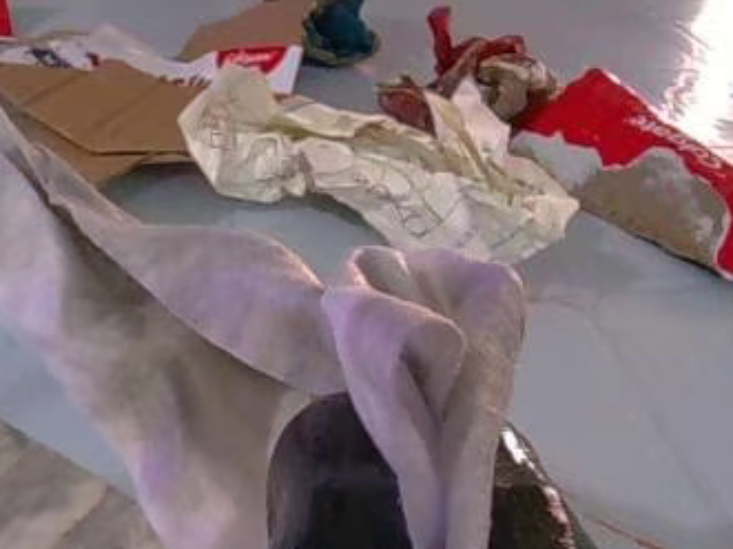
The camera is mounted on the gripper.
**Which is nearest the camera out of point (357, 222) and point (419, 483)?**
point (419, 483)

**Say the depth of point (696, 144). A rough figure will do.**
366 millimetres

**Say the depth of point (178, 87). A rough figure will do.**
374 millimetres

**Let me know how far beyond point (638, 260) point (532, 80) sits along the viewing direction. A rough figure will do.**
64 millimetres

